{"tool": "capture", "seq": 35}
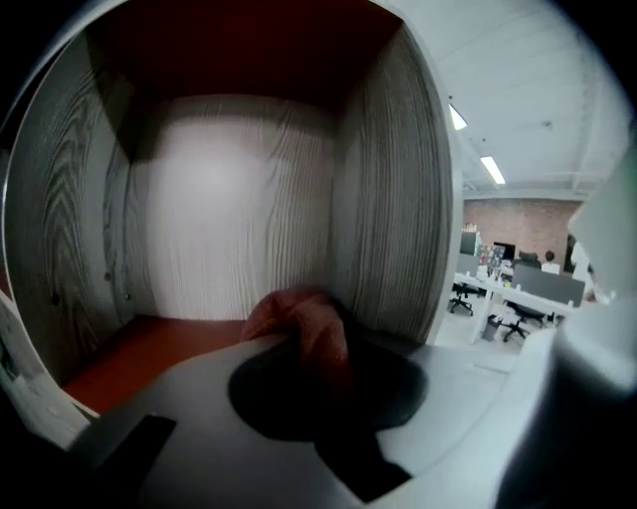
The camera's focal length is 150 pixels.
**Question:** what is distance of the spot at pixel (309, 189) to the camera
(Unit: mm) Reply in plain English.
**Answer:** About 161 millimetres from the camera.

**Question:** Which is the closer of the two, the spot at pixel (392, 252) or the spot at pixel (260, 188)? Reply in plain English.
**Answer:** The spot at pixel (392, 252), I think.

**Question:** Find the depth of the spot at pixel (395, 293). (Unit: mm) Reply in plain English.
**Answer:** The spot at pixel (395, 293) sits about 79 millimetres away.

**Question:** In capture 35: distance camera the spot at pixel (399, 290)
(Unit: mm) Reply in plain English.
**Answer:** Looks like 76 millimetres.

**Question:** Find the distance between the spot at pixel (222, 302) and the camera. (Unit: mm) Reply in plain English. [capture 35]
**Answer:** Approximately 145 millimetres.

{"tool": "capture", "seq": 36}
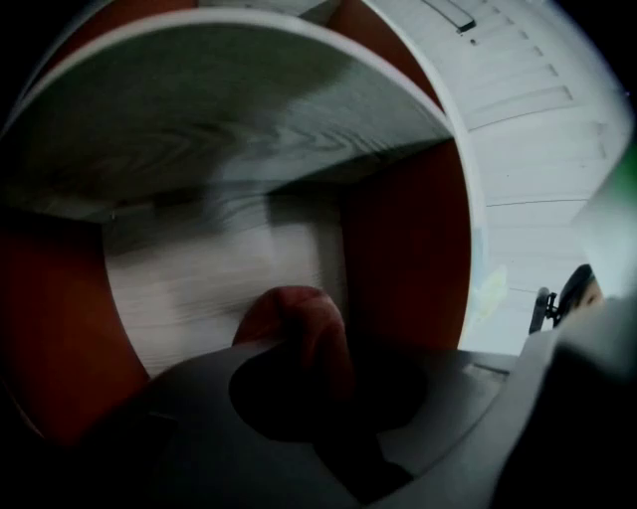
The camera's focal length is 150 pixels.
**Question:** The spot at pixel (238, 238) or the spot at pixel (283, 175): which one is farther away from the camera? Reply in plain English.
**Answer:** I'd go with the spot at pixel (238, 238).

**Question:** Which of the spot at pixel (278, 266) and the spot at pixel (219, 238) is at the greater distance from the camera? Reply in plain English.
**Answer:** The spot at pixel (278, 266) lies farther out.

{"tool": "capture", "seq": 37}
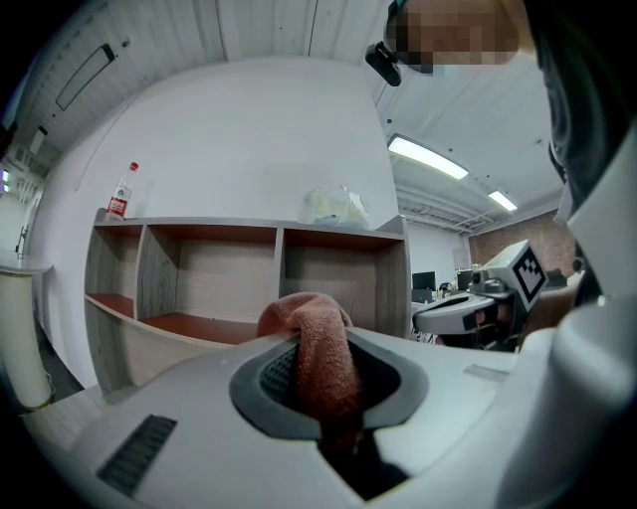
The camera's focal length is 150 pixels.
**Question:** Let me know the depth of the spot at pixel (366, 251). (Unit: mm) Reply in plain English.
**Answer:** It's roughly 415 millimetres from the lens.

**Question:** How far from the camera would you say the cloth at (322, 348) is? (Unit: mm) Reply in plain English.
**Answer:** About 86 millimetres.

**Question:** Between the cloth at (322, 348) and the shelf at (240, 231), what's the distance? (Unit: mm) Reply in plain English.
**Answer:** approx 265 millimetres

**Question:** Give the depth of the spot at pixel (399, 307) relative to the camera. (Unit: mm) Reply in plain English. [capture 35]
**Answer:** About 75 millimetres.

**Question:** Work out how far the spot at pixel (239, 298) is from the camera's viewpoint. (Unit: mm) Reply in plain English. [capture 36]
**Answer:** It's 136 millimetres away.

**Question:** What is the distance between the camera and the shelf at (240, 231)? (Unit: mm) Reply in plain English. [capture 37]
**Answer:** 271 millimetres or so.

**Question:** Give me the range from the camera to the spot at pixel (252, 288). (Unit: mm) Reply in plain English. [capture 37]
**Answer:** The camera is 351 millimetres from the spot at pixel (252, 288).

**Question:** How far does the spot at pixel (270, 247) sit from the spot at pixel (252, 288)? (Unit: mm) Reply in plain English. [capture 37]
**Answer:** Approximately 115 millimetres.

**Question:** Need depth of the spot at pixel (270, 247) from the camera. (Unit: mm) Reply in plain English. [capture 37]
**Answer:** Somewhere near 373 millimetres.

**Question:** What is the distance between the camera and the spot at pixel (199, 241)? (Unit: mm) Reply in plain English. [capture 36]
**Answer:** Its depth is about 117 millimetres.

